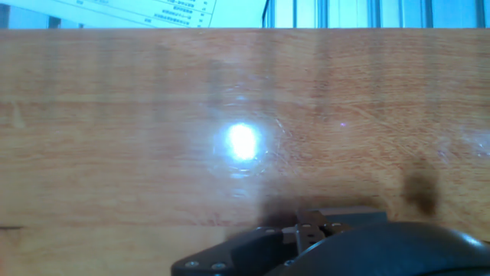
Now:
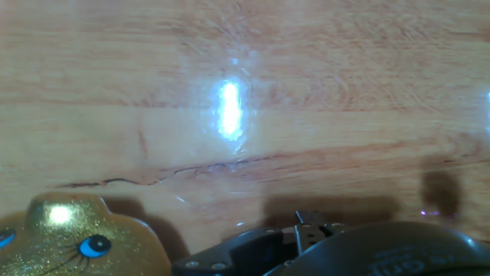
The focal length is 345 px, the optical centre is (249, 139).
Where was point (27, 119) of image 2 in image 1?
[105, 241]
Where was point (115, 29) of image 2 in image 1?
[183, 157]
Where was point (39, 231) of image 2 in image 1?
out of view
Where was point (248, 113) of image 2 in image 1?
hidden
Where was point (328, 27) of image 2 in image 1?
[371, 151]
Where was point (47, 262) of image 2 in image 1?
out of view
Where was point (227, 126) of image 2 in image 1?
hidden
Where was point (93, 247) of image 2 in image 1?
out of view
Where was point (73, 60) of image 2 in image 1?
[146, 186]
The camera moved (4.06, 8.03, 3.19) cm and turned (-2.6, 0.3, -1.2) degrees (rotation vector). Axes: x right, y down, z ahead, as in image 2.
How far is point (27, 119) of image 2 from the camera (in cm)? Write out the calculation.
Same point in image 1: (105, 241)
Lens distortion: small
With the camera's turn undone = (105, 241) rotated by (2.6, -0.3, 1.2) degrees = (103, 221)
Shift in y = 221 - 119 = 102 px
Pixels from centre = 221 - 139 = 82 px
Depth = (focal length * move down - pixels from centre * move ahead) / shift = (345 * 8.03 - 82 * 3.19) / 102 = (2770.35 - 261.58) / 102 = 2508.77 / 102 = 24.6 cm
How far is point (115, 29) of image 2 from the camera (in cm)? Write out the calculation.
Same point in image 1: (183, 157)
Lens distortion: small
With the camera's turn undone = (183, 157) rotated by (2.6, -0.3, 1.2) degrees = (181, 140)
Shift in y = 140 - 29 = 111 px
Pixels from centre = 140 - 139 = 1 px
Depth = (focal length * move down - pixels from centre * move ahead) / shift = (345 * 8.03 - 1 * 3.19) / 111 = (2770.35 - 3.19) / 111 = 2767.16 / 111 = 24.9 cm
